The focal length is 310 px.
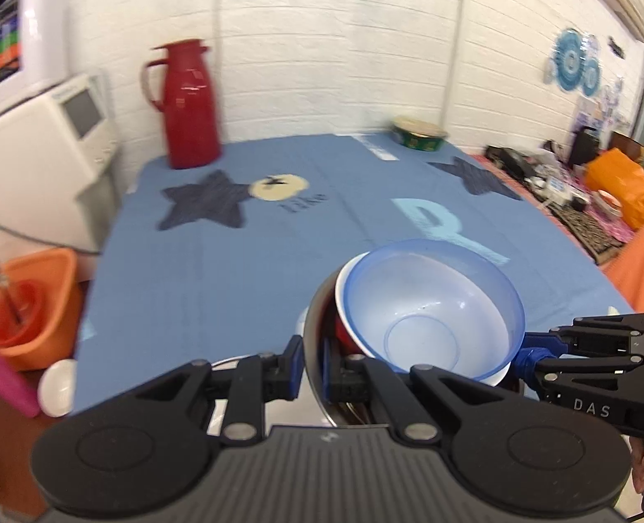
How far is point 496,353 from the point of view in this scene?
144mm

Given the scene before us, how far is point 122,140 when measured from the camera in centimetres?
63.1

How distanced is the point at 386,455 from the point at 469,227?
20.36 inches

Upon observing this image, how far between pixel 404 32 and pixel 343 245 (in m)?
0.674

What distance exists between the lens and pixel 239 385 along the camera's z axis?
80mm

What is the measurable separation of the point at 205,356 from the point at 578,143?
68.22 inches

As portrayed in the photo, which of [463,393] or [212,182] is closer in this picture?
[463,393]

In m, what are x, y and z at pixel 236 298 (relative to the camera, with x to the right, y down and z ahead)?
(-0.103, 0.044, 0.360)

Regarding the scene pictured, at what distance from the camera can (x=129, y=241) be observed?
43.4 cm

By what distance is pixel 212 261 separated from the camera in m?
0.406

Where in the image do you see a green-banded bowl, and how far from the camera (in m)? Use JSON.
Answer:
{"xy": [420, 134], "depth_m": 0.722}

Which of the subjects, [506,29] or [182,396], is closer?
[182,396]

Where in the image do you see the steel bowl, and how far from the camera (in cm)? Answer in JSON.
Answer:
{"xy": [312, 334], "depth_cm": 14.9}

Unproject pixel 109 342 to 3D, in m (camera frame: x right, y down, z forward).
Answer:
(-0.255, 0.095, 0.294)

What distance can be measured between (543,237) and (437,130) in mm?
431

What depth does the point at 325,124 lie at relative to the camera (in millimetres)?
797

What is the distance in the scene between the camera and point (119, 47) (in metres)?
0.473

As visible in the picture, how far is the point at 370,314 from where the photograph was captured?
0.169 metres

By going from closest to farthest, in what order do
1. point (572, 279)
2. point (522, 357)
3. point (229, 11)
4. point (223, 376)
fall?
1. point (223, 376)
2. point (522, 357)
3. point (572, 279)
4. point (229, 11)
